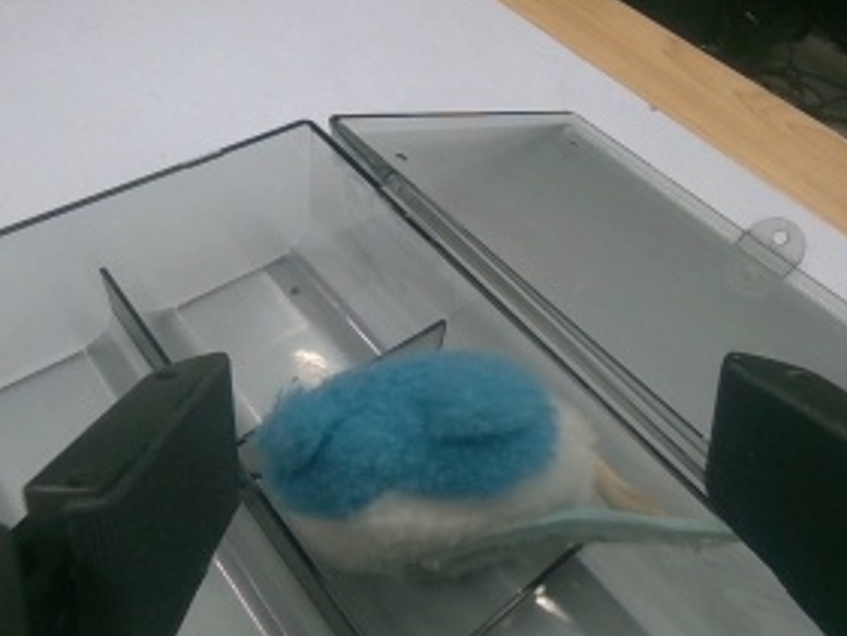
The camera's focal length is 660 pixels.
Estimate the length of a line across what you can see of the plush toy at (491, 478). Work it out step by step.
Actual size ~ 3.6 cm
Edge pixels: (476, 353), (500, 551)
Apparent size = sqrt((500 - 476)**2 + (551 - 353)**2) = 199 px
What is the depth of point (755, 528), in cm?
8.6
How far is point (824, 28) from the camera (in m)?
1.541
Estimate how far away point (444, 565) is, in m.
0.124
